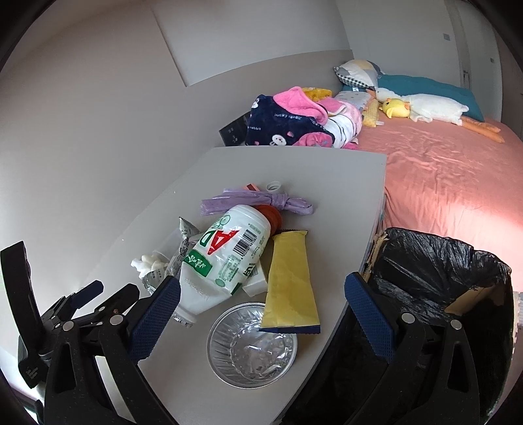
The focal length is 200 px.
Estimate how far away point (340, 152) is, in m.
0.363
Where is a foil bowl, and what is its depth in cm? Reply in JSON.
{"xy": [253, 347], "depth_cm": 17.5}
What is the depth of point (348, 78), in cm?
126.4
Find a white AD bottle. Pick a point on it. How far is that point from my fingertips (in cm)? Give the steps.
Where the fingertips would meet: at (263, 276), depth ≈ 12.9 cm
White AD bottle: at (229, 255), depth ≈ 19.7 cm
Ahead = object depth - fingertip depth = 19.7 - 12.9 = 6.8 cm
Right of the fingertips ≈ -3.3 cm
Down from the fingertips ≈ -0.2 cm
Total distance = √(ahead² + right² + down²) = √(6.8² + (-3.3)² + (-0.2)²) = 7.6 cm
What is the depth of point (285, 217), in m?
0.287
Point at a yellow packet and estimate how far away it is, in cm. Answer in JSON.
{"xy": [289, 284], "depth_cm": 17.0}
